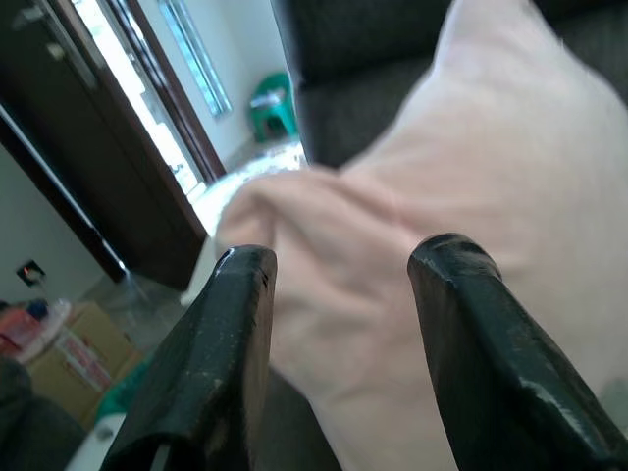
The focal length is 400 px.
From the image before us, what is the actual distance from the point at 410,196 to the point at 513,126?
0.315 feet

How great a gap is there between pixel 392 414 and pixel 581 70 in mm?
308

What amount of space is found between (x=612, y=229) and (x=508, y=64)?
141 mm

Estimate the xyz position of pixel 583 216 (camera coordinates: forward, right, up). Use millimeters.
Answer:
(238, 163, 11)

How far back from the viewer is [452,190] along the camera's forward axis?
22.4 cm

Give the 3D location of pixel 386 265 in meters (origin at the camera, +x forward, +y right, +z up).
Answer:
(0.205, 0.037, -0.016)

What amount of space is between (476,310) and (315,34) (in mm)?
571

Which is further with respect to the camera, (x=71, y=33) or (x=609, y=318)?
(x=71, y=33)

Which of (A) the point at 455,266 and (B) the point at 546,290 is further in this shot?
(B) the point at 546,290

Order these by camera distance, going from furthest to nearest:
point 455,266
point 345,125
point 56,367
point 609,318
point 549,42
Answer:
point 56,367 > point 345,125 > point 549,42 > point 609,318 > point 455,266

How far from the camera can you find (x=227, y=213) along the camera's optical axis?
228 mm

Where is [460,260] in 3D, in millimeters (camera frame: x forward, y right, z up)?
(83, 31, -6)

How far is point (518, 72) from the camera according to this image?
0.961 ft

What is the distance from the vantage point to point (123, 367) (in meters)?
1.029

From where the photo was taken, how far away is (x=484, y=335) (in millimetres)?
63

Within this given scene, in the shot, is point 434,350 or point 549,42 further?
point 549,42

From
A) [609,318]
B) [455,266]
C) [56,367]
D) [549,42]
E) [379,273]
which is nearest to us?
[455,266]

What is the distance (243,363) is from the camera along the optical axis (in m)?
0.060

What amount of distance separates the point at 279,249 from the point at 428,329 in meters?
0.130

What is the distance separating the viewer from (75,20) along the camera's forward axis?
100.0 centimetres

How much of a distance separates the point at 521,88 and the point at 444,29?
109mm

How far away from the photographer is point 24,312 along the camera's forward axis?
923 mm

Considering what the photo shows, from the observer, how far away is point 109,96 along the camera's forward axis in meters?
1.034
